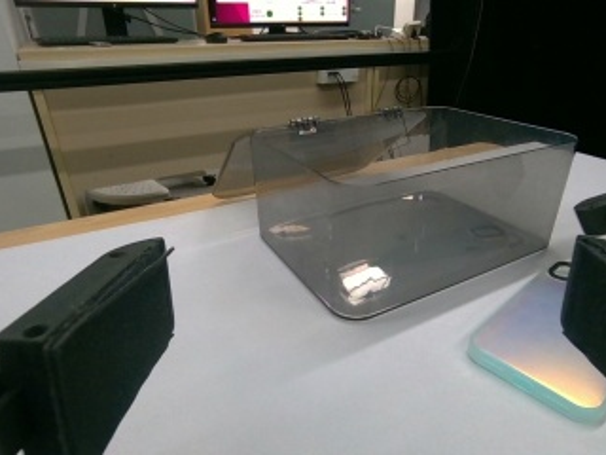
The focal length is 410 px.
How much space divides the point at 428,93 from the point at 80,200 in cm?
128.9

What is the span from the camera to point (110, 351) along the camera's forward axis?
70 millimetres

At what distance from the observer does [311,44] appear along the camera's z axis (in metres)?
1.42

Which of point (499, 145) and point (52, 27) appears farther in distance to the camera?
point (52, 27)

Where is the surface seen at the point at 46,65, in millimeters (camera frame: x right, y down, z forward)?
(-700, -443, 1154)

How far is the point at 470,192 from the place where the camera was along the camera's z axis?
0.27m

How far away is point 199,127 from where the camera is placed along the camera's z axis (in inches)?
57.24

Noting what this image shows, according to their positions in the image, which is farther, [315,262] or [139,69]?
[139,69]

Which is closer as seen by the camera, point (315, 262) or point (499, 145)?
point (315, 262)

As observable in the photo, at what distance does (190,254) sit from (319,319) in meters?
0.14

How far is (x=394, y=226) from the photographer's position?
0.25 metres

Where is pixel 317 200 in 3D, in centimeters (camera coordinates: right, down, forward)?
(0.9, -1.7, 25.7)

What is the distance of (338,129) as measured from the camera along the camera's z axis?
0.40 meters

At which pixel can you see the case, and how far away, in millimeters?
(534, 349), 235 millimeters

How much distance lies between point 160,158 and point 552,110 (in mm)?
1338

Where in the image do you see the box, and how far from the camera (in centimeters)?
(413,218), 25.6 centimeters

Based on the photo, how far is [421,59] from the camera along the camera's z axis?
1357mm

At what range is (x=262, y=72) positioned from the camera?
45.46 inches

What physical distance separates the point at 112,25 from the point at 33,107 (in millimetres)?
620
